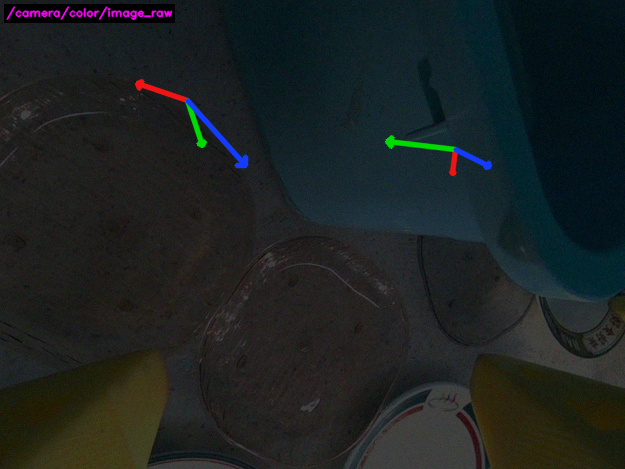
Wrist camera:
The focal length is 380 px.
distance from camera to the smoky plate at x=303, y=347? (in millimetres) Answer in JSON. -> {"value_mm": 267}
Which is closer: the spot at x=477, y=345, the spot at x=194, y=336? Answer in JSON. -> {"value": "spot at x=194, y=336"}
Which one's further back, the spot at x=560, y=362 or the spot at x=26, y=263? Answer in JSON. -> {"value": "spot at x=560, y=362"}
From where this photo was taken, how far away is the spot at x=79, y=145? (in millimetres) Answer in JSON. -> {"value_mm": 205}
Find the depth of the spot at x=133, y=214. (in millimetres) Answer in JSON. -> {"value_mm": 217}
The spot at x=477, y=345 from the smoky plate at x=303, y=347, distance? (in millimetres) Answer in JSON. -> {"value_mm": 177}
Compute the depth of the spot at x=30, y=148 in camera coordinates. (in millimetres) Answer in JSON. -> {"value_mm": 193}
